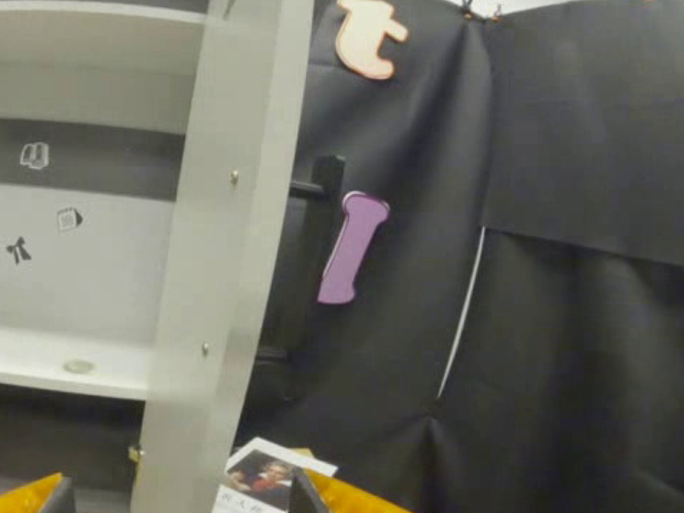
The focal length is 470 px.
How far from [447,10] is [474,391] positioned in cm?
114.8

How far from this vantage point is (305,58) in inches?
7.42

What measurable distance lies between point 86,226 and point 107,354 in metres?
0.25

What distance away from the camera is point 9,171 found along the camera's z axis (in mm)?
561

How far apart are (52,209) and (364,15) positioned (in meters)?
0.92

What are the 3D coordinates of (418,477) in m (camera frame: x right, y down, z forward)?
(0.279, 0.704, 1.212)

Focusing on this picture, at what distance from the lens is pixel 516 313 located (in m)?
1.06

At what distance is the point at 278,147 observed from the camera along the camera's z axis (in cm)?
18.9

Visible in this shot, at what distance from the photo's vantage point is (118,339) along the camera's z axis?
57.5cm

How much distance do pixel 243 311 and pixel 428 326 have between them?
41.62 inches

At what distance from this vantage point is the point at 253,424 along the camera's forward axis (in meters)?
1.07

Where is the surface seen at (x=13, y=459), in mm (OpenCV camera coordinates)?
(-451, 336, 476)

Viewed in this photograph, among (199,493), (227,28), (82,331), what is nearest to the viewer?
(199,493)

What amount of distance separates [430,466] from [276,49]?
1.29 metres

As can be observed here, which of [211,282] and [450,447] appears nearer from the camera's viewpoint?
[211,282]

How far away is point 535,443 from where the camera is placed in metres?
0.92

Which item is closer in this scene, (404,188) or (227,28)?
(227,28)

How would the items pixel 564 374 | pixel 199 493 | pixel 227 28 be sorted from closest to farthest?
1. pixel 199 493
2. pixel 227 28
3. pixel 564 374

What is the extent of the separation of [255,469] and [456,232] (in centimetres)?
81.3

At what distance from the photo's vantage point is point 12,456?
1.576 feet

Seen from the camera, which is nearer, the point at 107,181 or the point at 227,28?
the point at 227,28

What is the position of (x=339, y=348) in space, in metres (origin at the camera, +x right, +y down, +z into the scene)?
(0.001, 0.252, 1.121)

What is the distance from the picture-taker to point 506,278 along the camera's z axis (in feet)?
3.62
